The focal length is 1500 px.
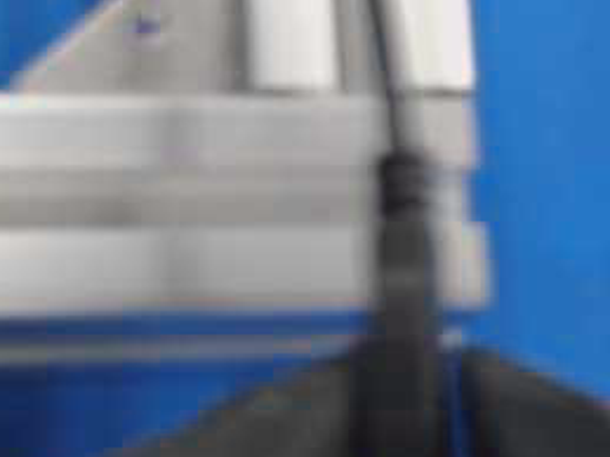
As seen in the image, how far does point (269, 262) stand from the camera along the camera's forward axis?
17.8 centimetres

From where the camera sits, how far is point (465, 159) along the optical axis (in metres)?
0.187

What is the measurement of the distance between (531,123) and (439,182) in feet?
0.129

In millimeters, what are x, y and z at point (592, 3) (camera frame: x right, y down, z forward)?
(44, -34, 229)

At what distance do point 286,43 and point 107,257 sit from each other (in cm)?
3.5

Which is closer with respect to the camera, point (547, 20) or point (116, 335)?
point (116, 335)

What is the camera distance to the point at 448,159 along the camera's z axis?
0.611ft

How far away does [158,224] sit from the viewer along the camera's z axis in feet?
0.589

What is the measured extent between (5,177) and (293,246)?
0.035 meters

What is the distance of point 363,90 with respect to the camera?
7.42 inches

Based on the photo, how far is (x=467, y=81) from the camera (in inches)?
7.48

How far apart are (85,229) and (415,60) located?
0.152ft

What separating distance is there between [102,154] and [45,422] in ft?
0.123

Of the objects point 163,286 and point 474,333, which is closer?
point 163,286

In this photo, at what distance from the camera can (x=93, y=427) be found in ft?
0.640

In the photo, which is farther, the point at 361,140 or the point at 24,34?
the point at 24,34

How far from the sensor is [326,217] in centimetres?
18.1

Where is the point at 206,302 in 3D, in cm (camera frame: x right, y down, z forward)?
(-1.2, 0.9, 17.6)

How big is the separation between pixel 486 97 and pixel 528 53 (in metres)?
0.010

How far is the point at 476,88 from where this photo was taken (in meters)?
0.222

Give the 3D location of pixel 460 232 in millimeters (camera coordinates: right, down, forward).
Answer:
(19, 0, 182)
